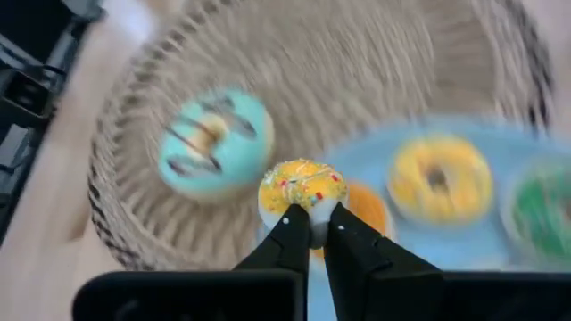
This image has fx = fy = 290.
Q: Taking 8 centimetres as the threshold, is point [534, 276] beyond it from the camera?
A: No.
Q: how much further is point [301, 105] than the yellow sprinkled donut at [302, 189] from the cam
A: Around 10.0 centimetres.
Q: So how far away from us is point [359, 96] in this picture?
A: Around 19.6 centimetres.
Q: Distance between the yellow sprinkled donut at [302, 189] and point [359, 96] please
A: Around 11.2 centimetres.
Q: How far is point [546, 96] from point [379, 103]?
A: Around 8.8 centimetres.
